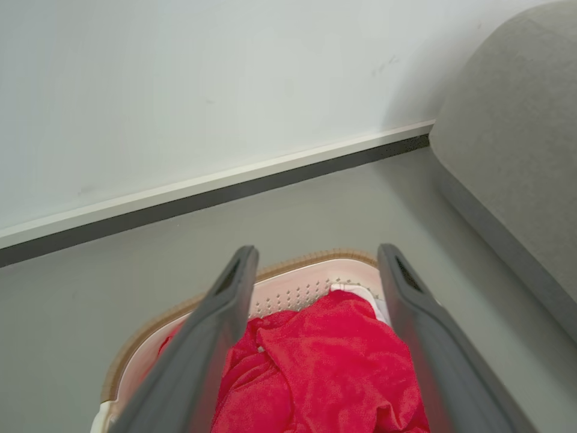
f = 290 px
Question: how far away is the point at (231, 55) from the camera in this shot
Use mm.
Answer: 394 mm

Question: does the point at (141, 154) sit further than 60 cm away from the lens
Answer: no

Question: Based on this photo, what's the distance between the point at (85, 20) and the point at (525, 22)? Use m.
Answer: 0.512 m

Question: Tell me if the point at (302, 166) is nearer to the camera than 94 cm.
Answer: yes

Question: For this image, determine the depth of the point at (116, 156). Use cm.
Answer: 43.5 cm

